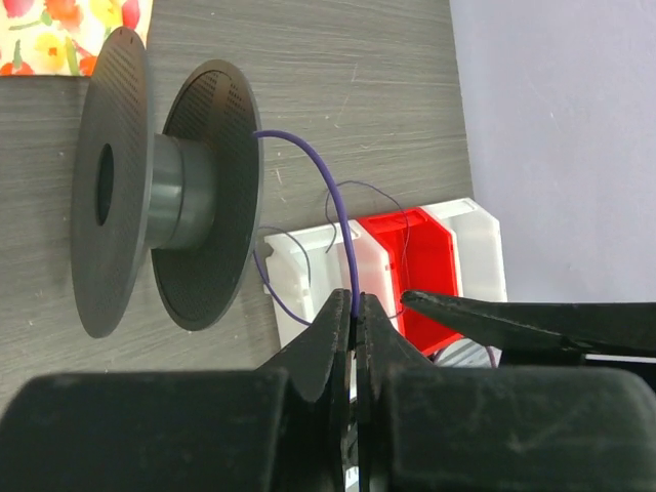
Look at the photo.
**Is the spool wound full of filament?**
No, its core looks bare.

**Along the camera's depth axis, how much farther is pixel (343, 120) than pixel (228, 186)? (in cm) Tell me briefly.**
About 26.8 centimeters further away.

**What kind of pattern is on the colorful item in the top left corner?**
It has a floral pattern with red and yellow flowers.

**Say the depth of pixel (434, 96). (in cm) Tell me briefly.**
Looks like 67.7 centimeters.

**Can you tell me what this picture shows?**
A dark gripper holds the end of a purple strand over a gray wood-grain surface, with an empty dark spool, white and red bins, and a floral item nearby.

**Is the gap between the camera and pixel (323, 60) smaller than 130 centimeters? Return a boolean.**
True

**quick check: pixel (497, 51) or the spool at pixel (165, 195) closer to cam? Answer in a sentence.**
The spool at pixel (165, 195) is closer to the camera.

